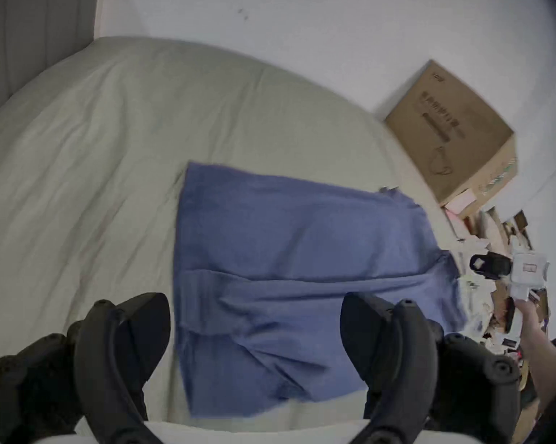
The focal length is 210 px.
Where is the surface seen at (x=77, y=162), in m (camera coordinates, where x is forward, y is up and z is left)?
(0.162, 0.069, 0.245)

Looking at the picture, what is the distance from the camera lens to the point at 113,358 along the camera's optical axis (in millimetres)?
41

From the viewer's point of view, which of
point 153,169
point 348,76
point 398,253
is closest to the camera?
point 153,169

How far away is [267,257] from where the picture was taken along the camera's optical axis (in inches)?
9.05

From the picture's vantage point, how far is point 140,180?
0.652 ft

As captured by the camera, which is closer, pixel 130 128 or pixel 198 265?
pixel 198 265

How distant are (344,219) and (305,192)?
8.0 centimetres

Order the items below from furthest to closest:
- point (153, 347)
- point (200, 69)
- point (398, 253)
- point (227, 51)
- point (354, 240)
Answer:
point (227, 51) → point (200, 69) → point (398, 253) → point (354, 240) → point (153, 347)

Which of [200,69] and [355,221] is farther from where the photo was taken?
[200,69]

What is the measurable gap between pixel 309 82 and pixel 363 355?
0.922 metres

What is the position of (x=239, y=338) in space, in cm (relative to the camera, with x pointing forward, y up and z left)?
(17.0, -10.9, 3.3)

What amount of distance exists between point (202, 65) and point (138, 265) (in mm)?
546

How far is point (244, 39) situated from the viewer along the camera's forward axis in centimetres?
58.0

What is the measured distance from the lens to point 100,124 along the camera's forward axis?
20.0 cm

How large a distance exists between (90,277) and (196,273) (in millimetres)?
104

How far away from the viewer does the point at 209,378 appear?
0.459ft

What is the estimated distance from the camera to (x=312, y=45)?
635 millimetres

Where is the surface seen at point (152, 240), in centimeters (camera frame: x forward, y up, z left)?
(17.8, -2.0, 12.3)

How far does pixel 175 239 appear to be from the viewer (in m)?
0.190

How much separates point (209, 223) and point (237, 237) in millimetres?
35

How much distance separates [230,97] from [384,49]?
855 mm

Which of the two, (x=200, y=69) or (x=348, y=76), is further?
(x=348, y=76)

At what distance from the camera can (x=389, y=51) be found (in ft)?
2.152
